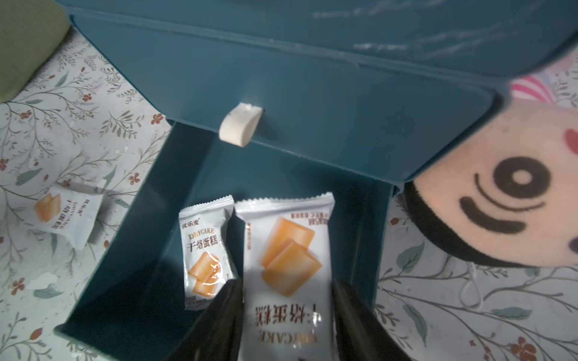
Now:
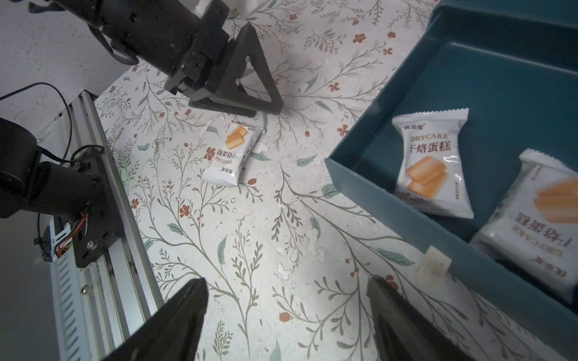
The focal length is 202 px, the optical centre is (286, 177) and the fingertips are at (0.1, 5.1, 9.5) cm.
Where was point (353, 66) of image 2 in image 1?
[152, 151]
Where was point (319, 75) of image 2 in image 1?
[118, 167]
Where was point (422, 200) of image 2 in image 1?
[205, 300]
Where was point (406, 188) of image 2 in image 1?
[192, 291]
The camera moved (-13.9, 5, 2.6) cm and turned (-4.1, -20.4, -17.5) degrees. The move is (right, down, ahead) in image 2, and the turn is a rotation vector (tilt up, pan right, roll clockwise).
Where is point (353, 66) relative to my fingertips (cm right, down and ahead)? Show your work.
Same point in image 1: (152, 151)
Lens distortion: small
Corrected for the turn = (152, 151) rotated by (4.1, 20.4, 17.5) degrees = (250, 116)
Shift in x = 250 − 353 = -103 px
Pixels from centre = 250 − 286 = -36 px
Depth = (focal length × move right − pixels from centre × move ahead) ÷ shift = (202 × (-13.9) − (-36) × 2.6) ÷ (-103) = (-2807.8 − (-93.6)) ÷ (-103) = -2714.2 ÷ (-103) = 26.4 cm
Right of the camera ≈ 8.8 cm
Down from the camera ≈ -13.5 cm
Offset = (right, down, depth) − fingertips = (8.8, -13.5, 26.4) − (0.1, 5.1, 9.5) = (8.7, -18.6, 16.9) cm
Between the fingers? no
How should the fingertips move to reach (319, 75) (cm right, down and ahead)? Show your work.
Same point in image 1: (118, 167)
Lens distortion: small
Corrected for the turn = (118, 167) rotated by (4.1, 20.4, 17.5) degrees = (223, 124)
Shift in x = 223 − 319 = -96 px
Pixels from centre = 223 − 286 = -63 px
Depth = (focal length × move right − pixels from centre × move ahead) ÷ shift = (202 × (-13.9) − (-63) × 2.6) ÷ (-96) = (-2807.8 − (-163.8)) ÷ (-96) = -2644 ÷ (-96) = 27.5 cm
Right of the camera ≈ 4.5 cm
Down from the camera ≈ -12.9 cm
Offset = (right, down, depth) − fingertips = (4.5, -12.9, 27.5) − (0.1, 5.1, 9.5) = (4.4, -18.0, 18.0) cm
Between the fingers? no
